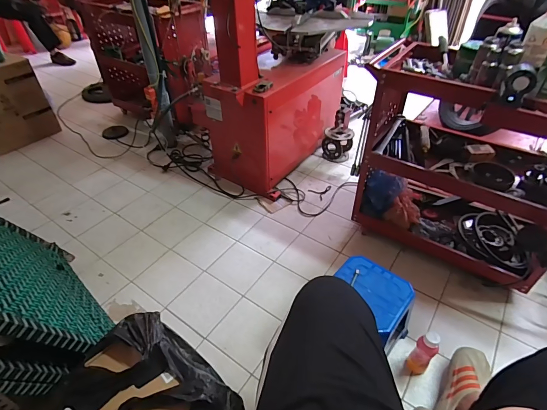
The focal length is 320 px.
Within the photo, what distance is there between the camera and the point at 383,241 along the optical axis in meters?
1.448

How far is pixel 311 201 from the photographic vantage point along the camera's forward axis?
168.5 centimetres

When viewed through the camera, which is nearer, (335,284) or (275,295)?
(335,284)

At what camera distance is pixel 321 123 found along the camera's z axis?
80.57 inches

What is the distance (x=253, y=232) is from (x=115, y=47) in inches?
71.23

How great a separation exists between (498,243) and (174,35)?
199.2 centimetres

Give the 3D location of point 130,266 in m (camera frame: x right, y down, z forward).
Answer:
(-0.604, 0.261, 1.369)

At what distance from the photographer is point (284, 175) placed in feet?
5.943

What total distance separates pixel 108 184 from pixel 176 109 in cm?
65.7

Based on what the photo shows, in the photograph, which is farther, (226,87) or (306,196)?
(306,196)

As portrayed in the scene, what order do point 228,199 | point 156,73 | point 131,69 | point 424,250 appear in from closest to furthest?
point 424,250 → point 228,199 → point 156,73 → point 131,69

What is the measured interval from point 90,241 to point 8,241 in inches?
19.60

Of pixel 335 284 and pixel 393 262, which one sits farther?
pixel 393 262

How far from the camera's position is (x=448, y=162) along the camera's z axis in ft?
4.116

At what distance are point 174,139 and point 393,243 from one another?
5.141 ft

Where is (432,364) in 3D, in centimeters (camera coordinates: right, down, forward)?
(50.3, 50.6, 103.1)

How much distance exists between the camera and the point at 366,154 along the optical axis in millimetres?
1246

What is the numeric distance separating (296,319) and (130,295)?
892mm

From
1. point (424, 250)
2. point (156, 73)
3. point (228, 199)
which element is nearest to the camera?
point (424, 250)

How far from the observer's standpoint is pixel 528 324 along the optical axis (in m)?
1.192

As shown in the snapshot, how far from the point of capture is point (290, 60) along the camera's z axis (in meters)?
1.798

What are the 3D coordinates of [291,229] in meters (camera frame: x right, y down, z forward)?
(0.084, 0.116, 1.517)

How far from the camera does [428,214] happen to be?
1.478 m
